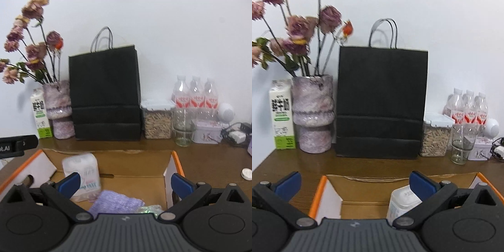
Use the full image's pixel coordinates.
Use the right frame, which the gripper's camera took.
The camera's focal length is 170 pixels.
- Before I do anything, I need to know how wide the black paper bag @ column 381, row 102 is.
a. 19 in b. 10 in c. 5 in
- b.
- Looking at this photo, what's the depth of the black paper bag @ column 381, row 102?
a. 19 in b. 46 in c. 29 in
- a.
